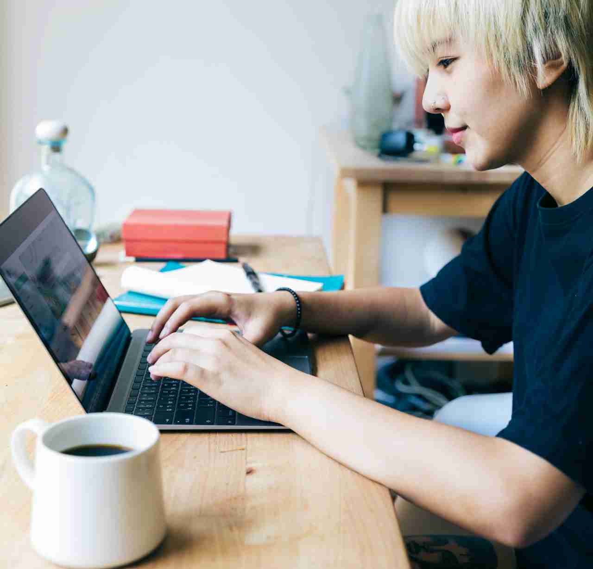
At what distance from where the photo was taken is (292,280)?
1.16 metres

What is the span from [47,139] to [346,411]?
873 millimetres

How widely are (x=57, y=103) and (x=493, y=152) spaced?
163 centimetres

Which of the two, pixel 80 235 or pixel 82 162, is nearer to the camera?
pixel 80 235

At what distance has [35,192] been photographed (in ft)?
2.65

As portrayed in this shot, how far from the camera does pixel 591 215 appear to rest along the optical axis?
0.80m

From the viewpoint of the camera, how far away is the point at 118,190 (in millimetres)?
2254

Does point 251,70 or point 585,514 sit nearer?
point 585,514

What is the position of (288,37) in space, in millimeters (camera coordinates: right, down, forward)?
(-22, -723, 2160)

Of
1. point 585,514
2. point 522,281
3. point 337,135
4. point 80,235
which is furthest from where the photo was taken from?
point 337,135

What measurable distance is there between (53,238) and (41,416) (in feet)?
0.64

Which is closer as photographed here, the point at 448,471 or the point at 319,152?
the point at 448,471

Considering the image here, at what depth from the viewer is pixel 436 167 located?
165 cm

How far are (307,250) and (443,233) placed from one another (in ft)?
1.44

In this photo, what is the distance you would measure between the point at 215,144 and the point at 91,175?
0.39 m

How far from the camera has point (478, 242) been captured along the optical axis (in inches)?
42.4

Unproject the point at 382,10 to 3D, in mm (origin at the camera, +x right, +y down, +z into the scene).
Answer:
(253, -803, 2158)

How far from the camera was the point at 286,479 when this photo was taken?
62cm

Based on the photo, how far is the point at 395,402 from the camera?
7.39ft

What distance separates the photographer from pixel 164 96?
218 cm

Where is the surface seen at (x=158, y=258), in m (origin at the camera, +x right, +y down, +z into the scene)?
(-0.25, -0.05, 1.34)

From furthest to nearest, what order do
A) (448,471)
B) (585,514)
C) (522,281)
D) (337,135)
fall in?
1. (337,135)
2. (522,281)
3. (585,514)
4. (448,471)

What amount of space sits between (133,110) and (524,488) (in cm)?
186
